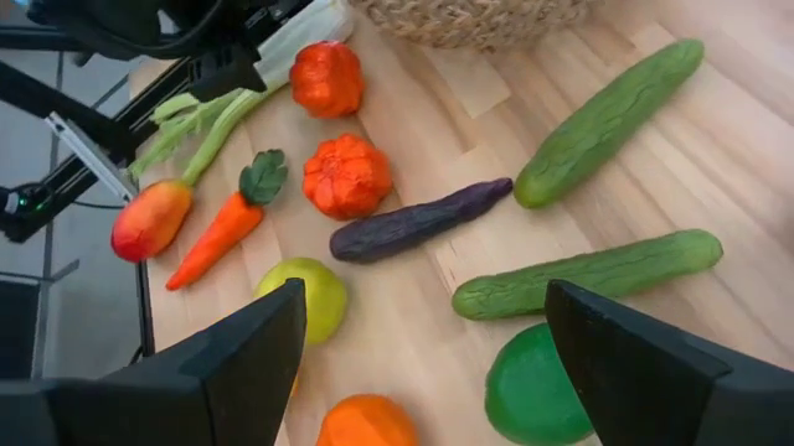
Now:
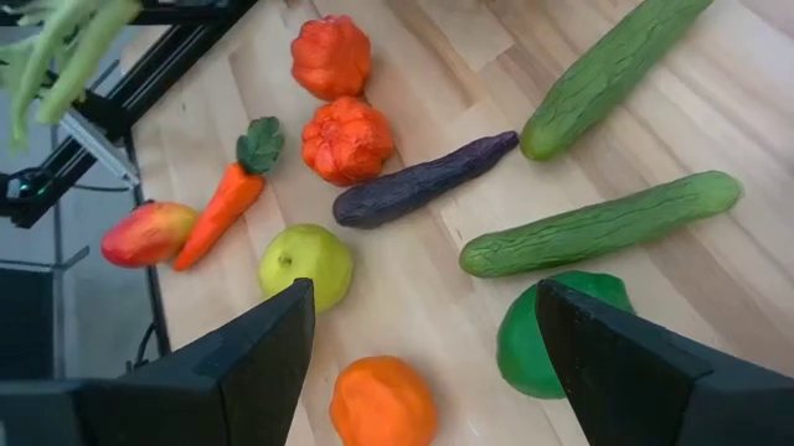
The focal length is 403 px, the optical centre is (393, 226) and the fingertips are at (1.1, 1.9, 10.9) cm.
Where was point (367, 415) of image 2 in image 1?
out of view
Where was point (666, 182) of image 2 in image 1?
[652, 238]
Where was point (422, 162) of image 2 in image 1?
[419, 203]
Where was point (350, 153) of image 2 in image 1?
[349, 189]
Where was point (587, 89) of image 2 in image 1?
[579, 145]
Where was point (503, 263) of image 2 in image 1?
[494, 307]
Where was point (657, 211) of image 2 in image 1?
[643, 266]
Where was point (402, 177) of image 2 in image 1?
[399, 217]
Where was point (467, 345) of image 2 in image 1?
[455, 387]
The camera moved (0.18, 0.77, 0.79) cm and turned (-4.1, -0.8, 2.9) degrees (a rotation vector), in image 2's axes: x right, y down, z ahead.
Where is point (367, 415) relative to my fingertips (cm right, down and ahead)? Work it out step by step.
Same point in image 1: out of view, so can't triangulate
Depth by eye ≈ 25.5 cm
Right of the camera = (x - centre x) * depth / focal length = (367 - 393) * 25.5 / 403 = -1.6 cm
Down from the camera = (y - centre y) * depth / focal length = (415 - 226) * 25.5 / 403 = 12.0 cm
From the fingertips = (right, down, depth) - fingertips = (-1.6, 12.0, 25.5) - (1.1, 1.9, 10.9) = (-2.7, 10.1, 14.6) cm
If I closed now, would that point be between the fingertips? no
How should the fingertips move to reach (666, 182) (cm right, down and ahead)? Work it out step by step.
Same point in image 1: (652, 238)
Lens distortion: small
Without the rotation = (652, 238) rotated by (4.1, 0.8, -2.9) degrees = (660, 196)
Parallax in y = 196 - 182 = 14 px
Pixels from centre = 196 - 226 = -30 px
Depth = (focal length * move down - pixels from centre * move ahead) / parallax = (403 * 0.77 - (-30) * 0.79) / 14 = (310.31 - (-23.7)) / 14 = 334.01 / 14 = 23.9 cm
Right of the camera ≈ 16.4 cm
Down from the camera ≈ -2.6 cm
From the fingertips = (right, down, depth) - fingertips = (16.4, -2.6, 23.9) - (1.1, 1.9, 10.9) = (15.3, -4.5, 13.0) cm
If I closed now, would that point be between the fingertips? no
